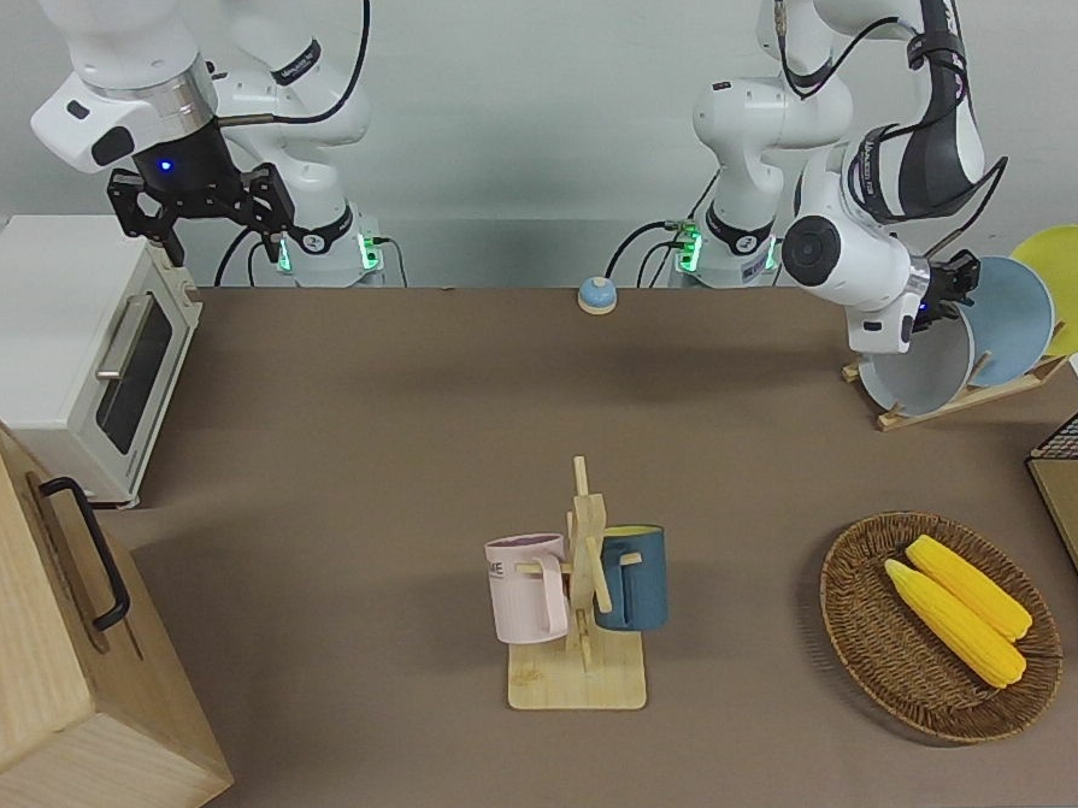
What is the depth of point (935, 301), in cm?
88.4
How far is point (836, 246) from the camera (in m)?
0.749
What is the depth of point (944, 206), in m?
0.731
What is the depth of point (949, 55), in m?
0.727
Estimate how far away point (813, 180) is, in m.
0.804
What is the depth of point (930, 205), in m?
0.729
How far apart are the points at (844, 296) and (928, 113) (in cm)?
19.0
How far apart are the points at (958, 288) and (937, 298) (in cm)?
9.3
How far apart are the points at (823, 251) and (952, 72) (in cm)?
20.5
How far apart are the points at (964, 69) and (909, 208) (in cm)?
15.3
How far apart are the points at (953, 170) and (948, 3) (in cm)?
18.9
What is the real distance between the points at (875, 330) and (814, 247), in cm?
16.3
